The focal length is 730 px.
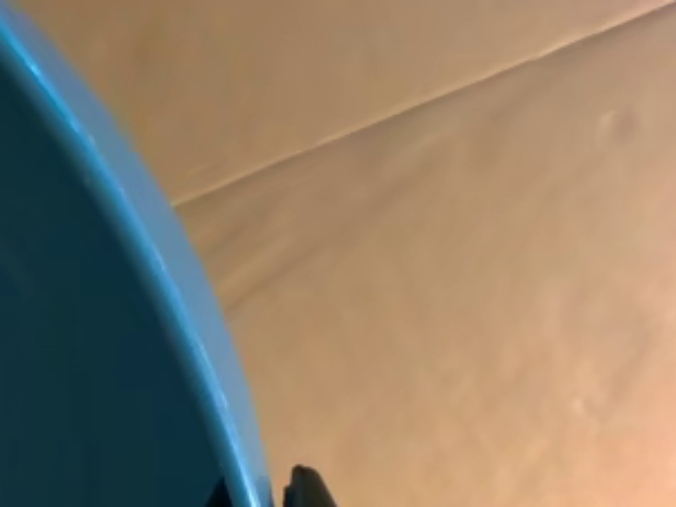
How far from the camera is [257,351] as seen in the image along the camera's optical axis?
0.428 meters

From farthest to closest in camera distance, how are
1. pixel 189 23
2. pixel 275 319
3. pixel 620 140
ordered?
pixel 275 319, pixel 620 140, pixel 189 23

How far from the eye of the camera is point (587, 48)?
370mm

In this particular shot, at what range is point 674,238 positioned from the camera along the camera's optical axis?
408mm

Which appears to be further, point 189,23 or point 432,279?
point 432,279

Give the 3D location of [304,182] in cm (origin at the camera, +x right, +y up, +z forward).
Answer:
(-1.9, 3.8, 39.2)

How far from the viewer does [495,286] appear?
417 mm

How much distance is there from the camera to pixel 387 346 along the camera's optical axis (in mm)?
429

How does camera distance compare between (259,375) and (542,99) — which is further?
(259,375)

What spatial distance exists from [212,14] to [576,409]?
1.001ft

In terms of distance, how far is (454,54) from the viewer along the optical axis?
1.213 ft

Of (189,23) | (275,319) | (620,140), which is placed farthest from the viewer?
(275,319)

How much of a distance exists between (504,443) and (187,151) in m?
0.258

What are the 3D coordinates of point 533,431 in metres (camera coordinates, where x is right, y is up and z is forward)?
(0.116, -0.108, 0.453)

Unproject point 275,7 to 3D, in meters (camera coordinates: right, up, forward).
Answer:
(-0.032, 0.121, 0.358)

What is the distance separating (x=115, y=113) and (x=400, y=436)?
25.4cm

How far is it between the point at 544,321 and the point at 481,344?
0.037 m

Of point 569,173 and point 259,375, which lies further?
point 259,375

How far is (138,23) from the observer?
0.359m

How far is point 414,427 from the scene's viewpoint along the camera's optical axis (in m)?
0.450

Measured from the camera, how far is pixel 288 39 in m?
0.364

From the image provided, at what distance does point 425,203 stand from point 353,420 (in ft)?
0.468

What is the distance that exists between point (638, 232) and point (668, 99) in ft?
0.229
